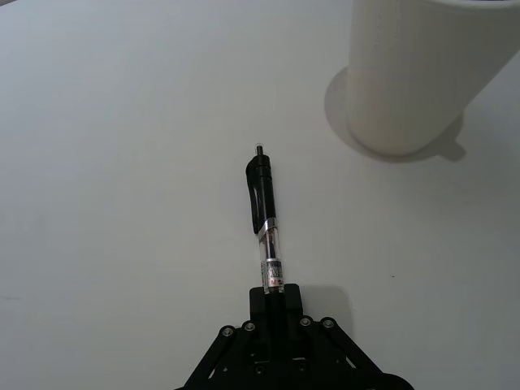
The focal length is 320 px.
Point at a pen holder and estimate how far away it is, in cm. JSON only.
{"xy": [425, 56], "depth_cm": 12.6}
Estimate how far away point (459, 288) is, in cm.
17.1
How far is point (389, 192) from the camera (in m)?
0.193
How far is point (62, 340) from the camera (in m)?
0.176
